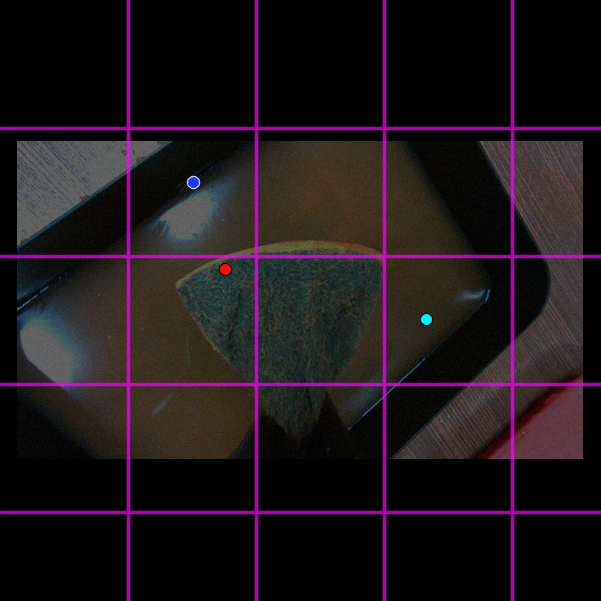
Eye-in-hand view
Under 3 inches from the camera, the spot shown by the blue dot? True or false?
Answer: false
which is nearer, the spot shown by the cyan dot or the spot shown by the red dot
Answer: spot shown by the red dot
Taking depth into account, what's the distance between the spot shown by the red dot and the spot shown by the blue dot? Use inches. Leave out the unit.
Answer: 4.2
